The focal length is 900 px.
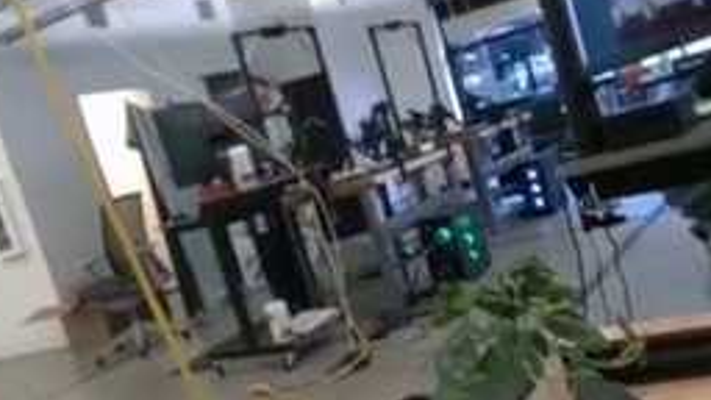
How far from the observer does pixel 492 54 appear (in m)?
5.364

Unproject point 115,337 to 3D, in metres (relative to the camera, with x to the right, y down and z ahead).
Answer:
(-1.540, 0.901, 6.006)

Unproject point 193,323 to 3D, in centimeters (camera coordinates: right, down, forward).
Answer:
(-95.3, 74.5, 548.8)

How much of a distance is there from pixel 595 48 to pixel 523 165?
4.094m

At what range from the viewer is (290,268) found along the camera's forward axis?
5066 mm

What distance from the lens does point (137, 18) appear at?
5.872m

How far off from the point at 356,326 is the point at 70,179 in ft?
8.380

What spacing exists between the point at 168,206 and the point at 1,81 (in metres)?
1.849

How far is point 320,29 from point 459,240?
1.661m

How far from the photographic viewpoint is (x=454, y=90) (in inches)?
214.72

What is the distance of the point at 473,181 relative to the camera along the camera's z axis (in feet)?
17.207

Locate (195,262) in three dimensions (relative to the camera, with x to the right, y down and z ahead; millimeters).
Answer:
(-904, 367, 5324)

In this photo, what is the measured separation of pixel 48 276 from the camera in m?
6.136

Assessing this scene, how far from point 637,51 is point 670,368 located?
71.9 cm

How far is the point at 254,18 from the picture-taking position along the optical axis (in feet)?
19.057

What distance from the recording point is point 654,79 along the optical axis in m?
1.360

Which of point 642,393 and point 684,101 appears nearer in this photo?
point 642,393

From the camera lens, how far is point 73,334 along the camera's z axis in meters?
6.065

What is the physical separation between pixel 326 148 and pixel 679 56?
3.825m
